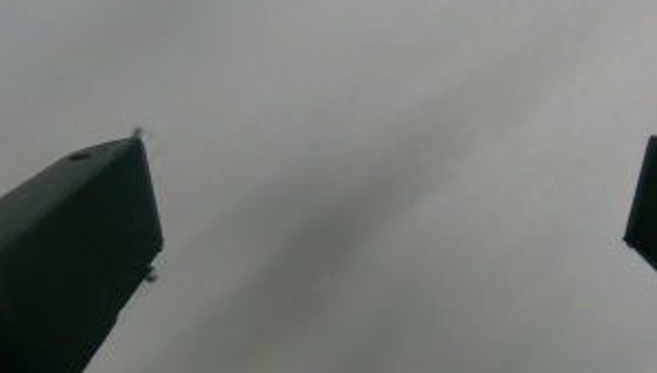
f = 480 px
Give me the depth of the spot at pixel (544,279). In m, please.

0.152 m

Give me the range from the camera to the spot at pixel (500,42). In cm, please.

13.8 cm

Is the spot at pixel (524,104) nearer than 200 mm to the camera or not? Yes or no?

yes

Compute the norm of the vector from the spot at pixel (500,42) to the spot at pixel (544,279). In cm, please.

7.8 cm

